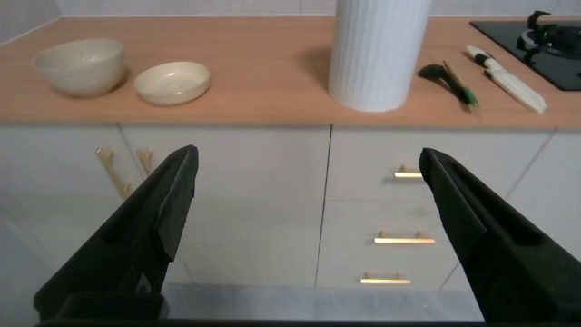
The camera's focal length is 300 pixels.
> What's the depth to the white ribbed holder at <379, 50>? No need to be exact. Spell it out.
four hundred fourteen millimetres
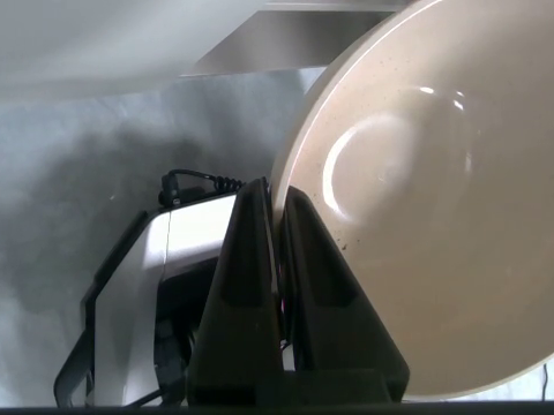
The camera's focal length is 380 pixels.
> What's the depth to the spot at <494, 210>? No need to be exact. Spell it out.
one hundred seventy-one millimetres
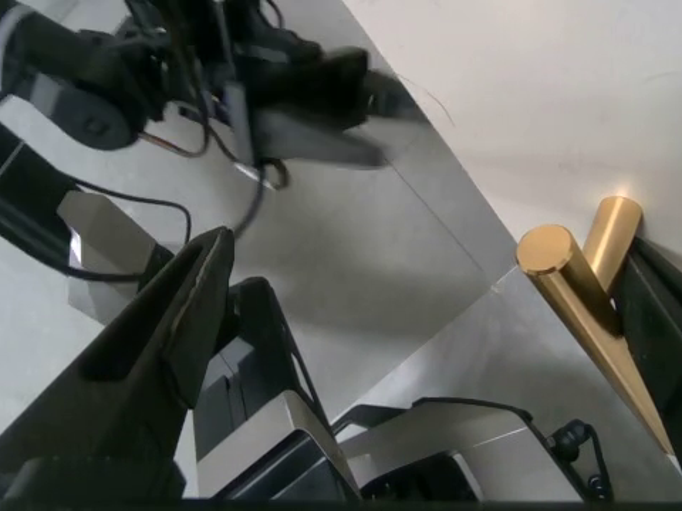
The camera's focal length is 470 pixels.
> What's the depth to the spot at <392, 459>? No need to be exact. Spell it out.
seven hundred sixty-four millimetres
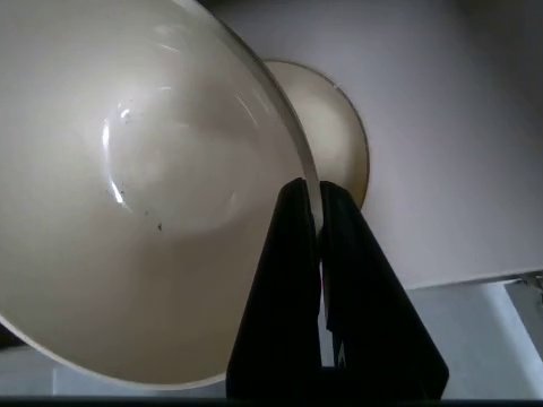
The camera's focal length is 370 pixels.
> What's the depth to the bowl at <118, 170>? No need to be exact. Spell it out.
one hundred eighty-eight millimetres
